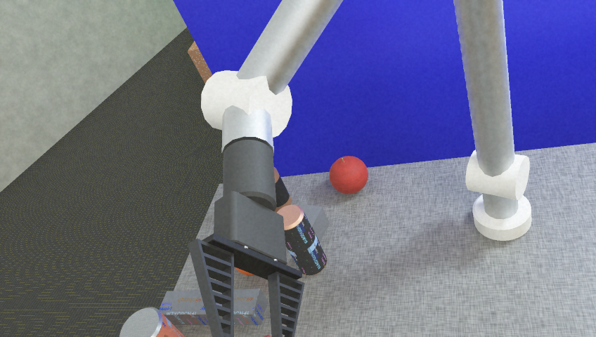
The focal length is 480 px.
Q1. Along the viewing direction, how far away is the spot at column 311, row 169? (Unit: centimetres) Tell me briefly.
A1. Close to 132.9 centimeters.

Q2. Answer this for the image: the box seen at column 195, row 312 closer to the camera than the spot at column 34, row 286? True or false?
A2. True.

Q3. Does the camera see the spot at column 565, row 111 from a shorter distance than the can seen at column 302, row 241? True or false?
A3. False.

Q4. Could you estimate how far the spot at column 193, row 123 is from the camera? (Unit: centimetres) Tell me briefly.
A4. 288.2 centimeters.

